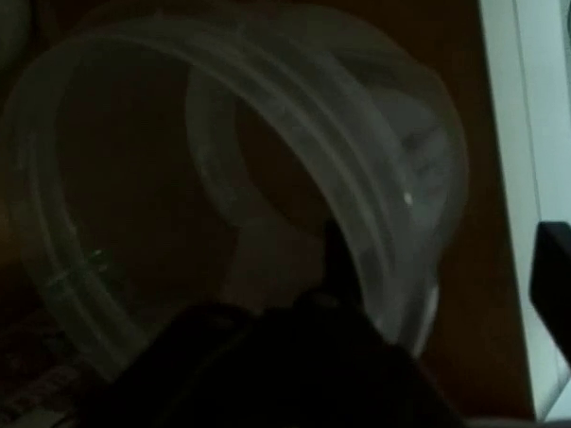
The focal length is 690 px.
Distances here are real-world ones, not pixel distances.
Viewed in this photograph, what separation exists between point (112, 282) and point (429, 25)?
0.12 m

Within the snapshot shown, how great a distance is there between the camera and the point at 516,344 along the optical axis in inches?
8.23

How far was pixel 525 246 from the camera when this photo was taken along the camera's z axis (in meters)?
0.20

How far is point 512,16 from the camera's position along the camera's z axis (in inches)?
7.26

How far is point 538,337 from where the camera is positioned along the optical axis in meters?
0.21

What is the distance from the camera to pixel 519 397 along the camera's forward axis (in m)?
0.22

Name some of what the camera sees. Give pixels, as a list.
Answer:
- clear plastic tub (354, 133)

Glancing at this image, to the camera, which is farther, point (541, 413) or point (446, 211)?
point (541, 413)

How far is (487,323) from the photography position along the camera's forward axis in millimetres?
212

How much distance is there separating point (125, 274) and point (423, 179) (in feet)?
0.33

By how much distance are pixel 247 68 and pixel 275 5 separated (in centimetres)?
6.6

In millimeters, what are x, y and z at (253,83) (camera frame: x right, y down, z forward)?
(-7, -28, 146)

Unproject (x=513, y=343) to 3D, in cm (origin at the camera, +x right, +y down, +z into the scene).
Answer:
(6.9, 3.9, 21.0)

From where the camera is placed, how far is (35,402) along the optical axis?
257 millimetres

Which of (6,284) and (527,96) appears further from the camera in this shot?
(6,284)

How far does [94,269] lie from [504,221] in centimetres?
12.4

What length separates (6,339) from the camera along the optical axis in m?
0.31
